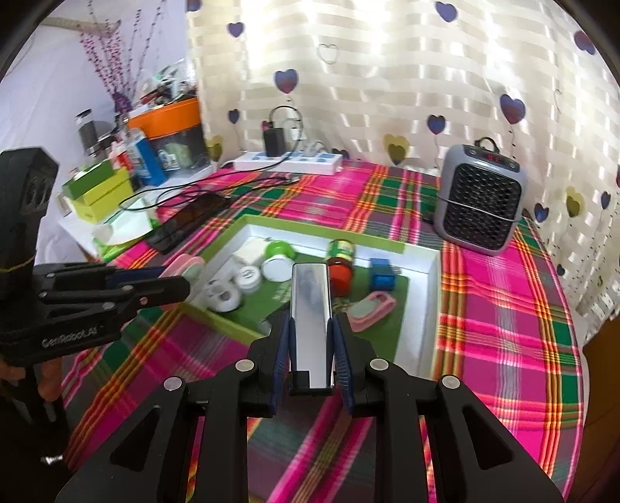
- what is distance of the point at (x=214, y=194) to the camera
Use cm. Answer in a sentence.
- In camera coordinates, the point at (x=214, y=194) has a depth of 41.3 centimeters.
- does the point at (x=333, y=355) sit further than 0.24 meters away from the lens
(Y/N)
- N.
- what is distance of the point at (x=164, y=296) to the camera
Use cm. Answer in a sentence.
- Along the camera's viewing axis, the point at (x=164, y=296) is 13.1 centimeters out.
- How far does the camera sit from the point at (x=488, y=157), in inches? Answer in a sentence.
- From where the picture was taken, the point at (x=488, y=157) is about 7.7 inches away.
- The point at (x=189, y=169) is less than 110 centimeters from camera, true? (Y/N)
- Y.
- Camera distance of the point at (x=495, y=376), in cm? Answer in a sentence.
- The distance from the camera to the point at (x=495, y=376) is 14.3 centimeters.
